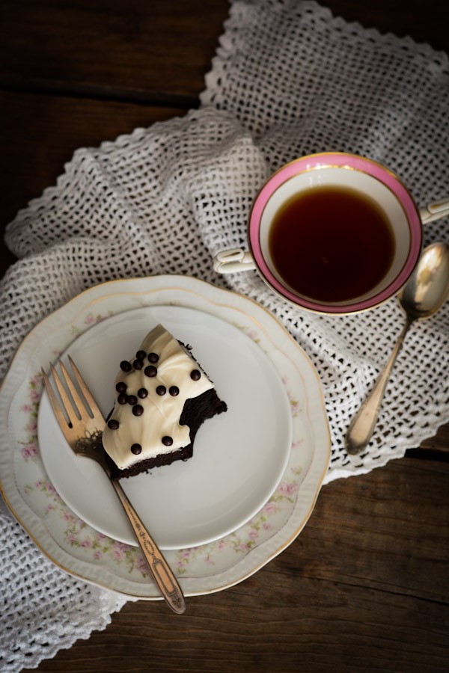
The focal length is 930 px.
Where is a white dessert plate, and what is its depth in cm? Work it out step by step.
Pixel: (219, 440)
Opposite edges: (80, 517), (271, 362)
Apparent size = √((271 - 80)² + (517 - 362)²) = 246 px
Actual size ≈ 15.3 cm
Distance from the camera = focal length · actual size / apparent size = 930 · 15.3 / 246 = 57.8 cm
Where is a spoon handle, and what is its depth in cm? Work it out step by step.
Pixel: (371, 404)
Opposite edges: (350, 452), (408, 319)
Apparent size = √((408 - 350)² + (452 - 319)²) = 145 px
Actual size ≈ 9.4 cm
Distance from the camera = focal length · actual size / apparent size = 930 · 9.4 / 145 = 60.3 cm
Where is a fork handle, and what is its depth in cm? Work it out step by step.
Pixel: (153, 555)
Opposite edges: (114, 479), (181, 614)
Apparent size = √((181 - 114)² + (614 - 479)²) = 151 px
Actual size ≈ 9.0 cm
Distance from the camera = focal length · actual size / apparent size = 930 · 9.0 / 151 = 55.4 cm
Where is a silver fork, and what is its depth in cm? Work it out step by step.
Pixel: (91, 446)
Opposite edges: (51, 366), (181, 612)
Apparent size = √((181 - 51)² + (612 - 366)²) = 278 px
Actual size ≈ 17.1 cm
Distance from the camera = focal length · actual size / apparent size = 930 · 17.1 / 278 = 57.2 cm
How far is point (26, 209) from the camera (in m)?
0.625
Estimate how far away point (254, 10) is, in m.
0.651
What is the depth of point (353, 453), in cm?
59.2
